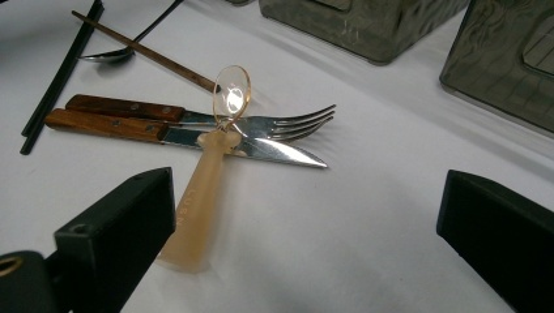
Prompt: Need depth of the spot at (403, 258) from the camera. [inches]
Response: Around 5.0 in.

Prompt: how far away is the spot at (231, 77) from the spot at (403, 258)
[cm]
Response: Roughly 14.5 cm in a straight line.

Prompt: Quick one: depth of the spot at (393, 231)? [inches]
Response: Around 5.3 in.

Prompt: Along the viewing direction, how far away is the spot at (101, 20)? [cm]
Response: It's roughly 32.9 cm from the lens.

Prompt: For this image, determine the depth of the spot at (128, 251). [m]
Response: Looks like 0.066 m.

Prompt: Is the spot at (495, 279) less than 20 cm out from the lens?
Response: yep

